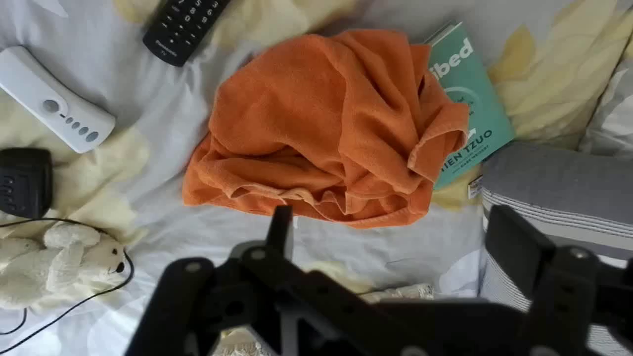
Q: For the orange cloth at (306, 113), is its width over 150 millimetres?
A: Yes.
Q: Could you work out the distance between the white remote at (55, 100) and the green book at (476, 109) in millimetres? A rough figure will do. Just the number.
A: 555
